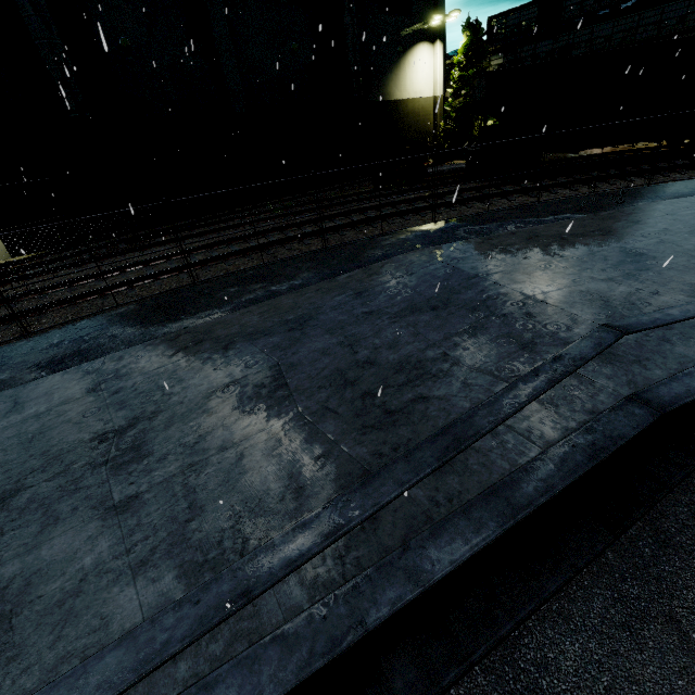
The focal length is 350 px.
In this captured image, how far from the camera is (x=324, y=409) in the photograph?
407 centimetres

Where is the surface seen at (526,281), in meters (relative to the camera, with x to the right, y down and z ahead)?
(3.27, -1.20, 6.36)

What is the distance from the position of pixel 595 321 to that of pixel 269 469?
4.77 m

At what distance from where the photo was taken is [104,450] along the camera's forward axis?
399 cm

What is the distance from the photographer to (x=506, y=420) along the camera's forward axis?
356 cm

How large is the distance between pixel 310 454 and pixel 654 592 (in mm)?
2793

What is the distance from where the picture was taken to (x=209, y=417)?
4238mm

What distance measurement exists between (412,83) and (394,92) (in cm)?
231

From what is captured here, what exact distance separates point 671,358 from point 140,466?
6.07m

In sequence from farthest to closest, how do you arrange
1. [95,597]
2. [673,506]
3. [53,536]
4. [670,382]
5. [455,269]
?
[455,269], [670,382], [53,536], [673,506], [95,597]

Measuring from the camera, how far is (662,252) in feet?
21.9

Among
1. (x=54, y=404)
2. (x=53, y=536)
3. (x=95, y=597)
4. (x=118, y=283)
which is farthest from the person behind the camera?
(x=118, y=283)

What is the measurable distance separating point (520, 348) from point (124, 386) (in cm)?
564

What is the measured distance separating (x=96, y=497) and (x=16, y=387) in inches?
144

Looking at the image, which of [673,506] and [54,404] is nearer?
[673,506]

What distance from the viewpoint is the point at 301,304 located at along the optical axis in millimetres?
6871

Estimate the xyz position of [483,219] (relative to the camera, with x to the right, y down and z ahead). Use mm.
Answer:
(4437, -4154, 11312)

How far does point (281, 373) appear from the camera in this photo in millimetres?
4863

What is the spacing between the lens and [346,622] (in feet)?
7.34

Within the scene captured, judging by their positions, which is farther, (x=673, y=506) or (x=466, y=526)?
(x=673, y=506)

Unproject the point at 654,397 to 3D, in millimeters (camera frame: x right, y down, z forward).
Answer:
(3109, 512, 3521)

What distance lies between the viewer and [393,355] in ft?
15.9

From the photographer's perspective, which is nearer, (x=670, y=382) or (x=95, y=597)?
(x=95, y=597)
